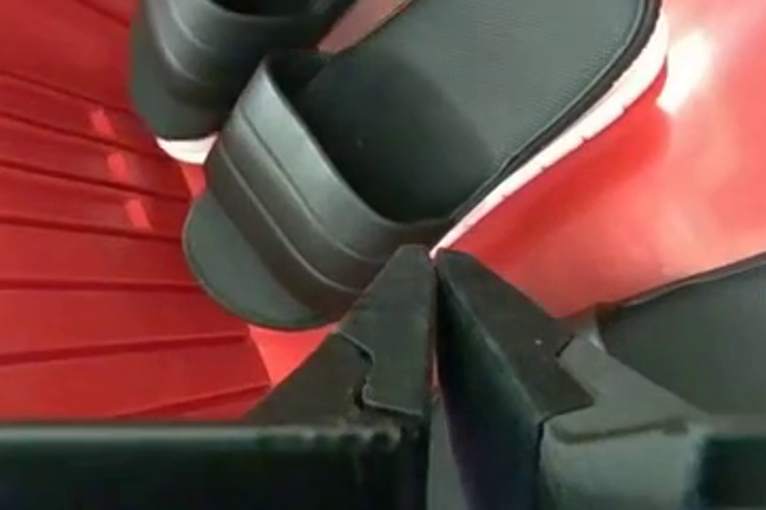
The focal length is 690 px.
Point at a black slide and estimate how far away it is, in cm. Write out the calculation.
Pixel: (386, 136)
Edge pixels: (368, 38), (486, 209)
Size in the image = √((486 − 368)² + (209 − 38)²) = 208 px
Real size ≈ 8.9 cm
Distance = focal length × real size ÷ size in the image = 690 × 8.9 ÷ 208 = 29.5 cm
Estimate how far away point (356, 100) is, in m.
0.30
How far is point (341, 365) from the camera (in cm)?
6.6
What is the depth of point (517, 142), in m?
0.27
